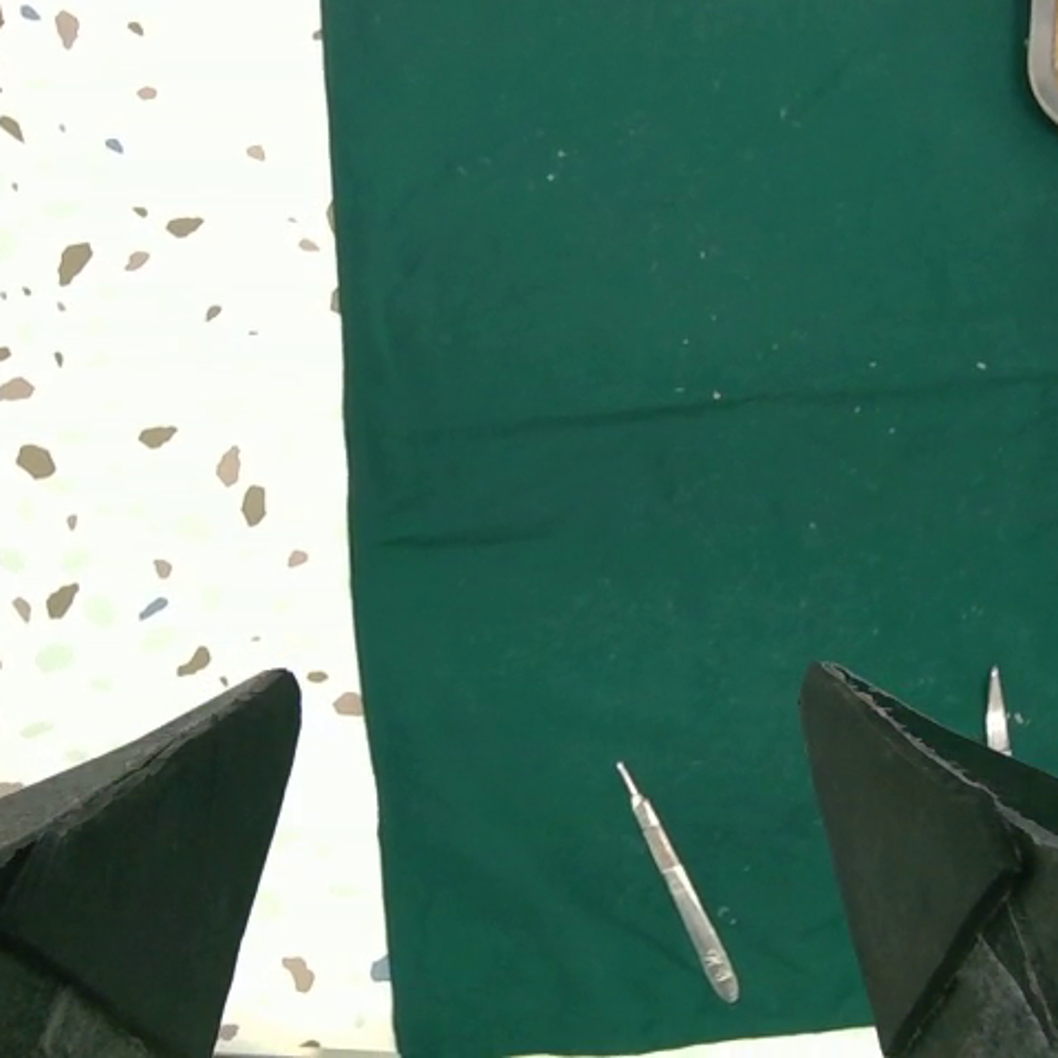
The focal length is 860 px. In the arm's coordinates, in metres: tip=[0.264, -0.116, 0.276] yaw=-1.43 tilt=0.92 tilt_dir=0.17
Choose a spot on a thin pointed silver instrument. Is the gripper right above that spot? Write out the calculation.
Thin pointed silver instrument: at (699, 926)
Where the gripper would land: (593, 632)
Gap right in the image ~ 0.050 m
Gap up in the image ~ -0.135 m
Image right, in the arm's axes = (cos(yaw), sin(yaw)) = (cos(-1.43), sin(-1.43)) = (0.140, -0.990)
Image up, in the arm's axes = (-sin(yaw), cos(yaw)) = (0.990, 0.140)
Move = gap right * image right + gap up * image up = 0.050 * (0.140, -0.990) + (-0.135) * (0.990, 0.140) = (-0.127, -0.068) m
Goal = tip + move = (0.264, -0.116) + (-0.127, -0.068) = (0.137, -0.184) m
Length of the move = sqrt((-0.127)**2 + (-0.068)**2) = 0.144 m
Lined up (within 0.02 m)? 0.144 >= 0.02, so no
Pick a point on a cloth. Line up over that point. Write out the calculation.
Cloth: at (772, 353)
Where the gripper would land: (593, 632)
Gap right in the image ~ 0.087 m
Gap up in the image ~ 0.134 m
Image right, in the arm's axes = (cos(yaw), sin(yaw)) = (cos(-1.43), sin(-1.43)) = (0.140, -0.990)
Image up, in the arm's axes = (-sin(yaw), cos(yaw)) = (0.990, 0.140)
Move = gap right * image right + gap up * image up = 0.087 * (0.140, -0.990) + 0.134 * (0.990, 0.140) = (0.145, -0.067) m
Goal = tip + move = (0.264, -0.116) + (0.145, -0.067) = (0.409, -0.183) m
Length of the move = sqrt(0.145**2 + (-0.067)**2) = 0.160 m
Lined up before the move (within 0.02 m)? 0.160 >= 0.02, so no
